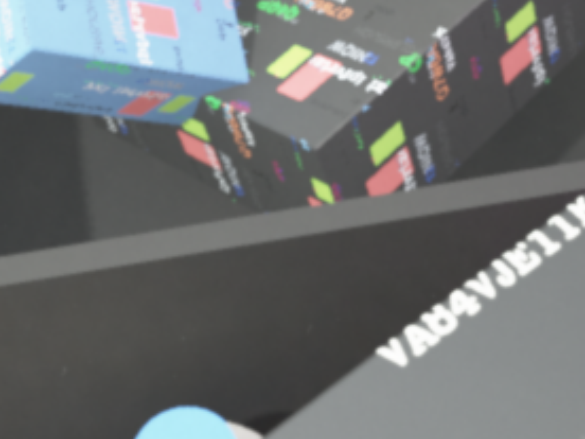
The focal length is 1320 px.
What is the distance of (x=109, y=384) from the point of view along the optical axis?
44.9 cm

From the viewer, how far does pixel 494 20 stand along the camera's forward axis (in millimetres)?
472

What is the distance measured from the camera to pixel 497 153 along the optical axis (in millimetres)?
607

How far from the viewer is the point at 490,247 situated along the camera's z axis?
0.41m

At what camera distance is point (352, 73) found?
453 mm

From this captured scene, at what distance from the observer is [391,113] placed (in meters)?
0.45

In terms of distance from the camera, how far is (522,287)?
22.5cm
